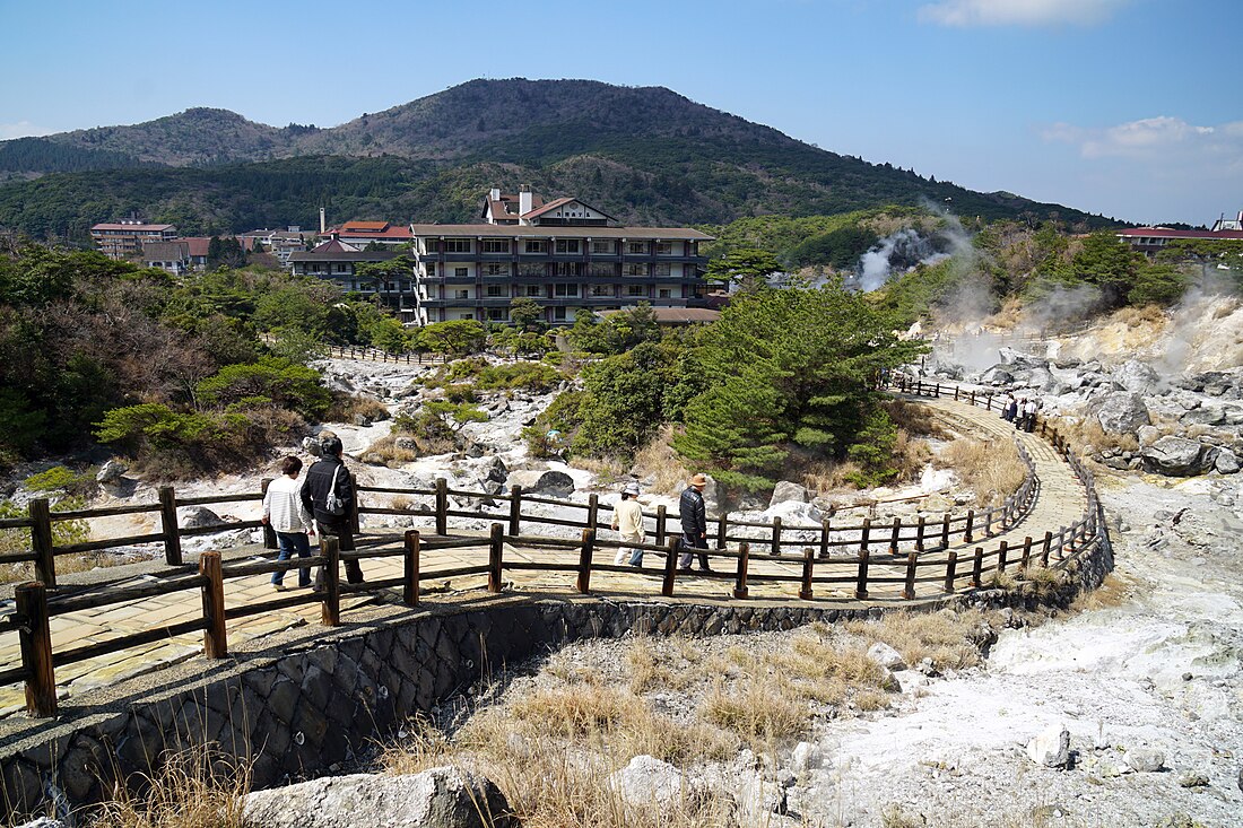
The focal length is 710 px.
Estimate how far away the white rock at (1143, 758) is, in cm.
662.1
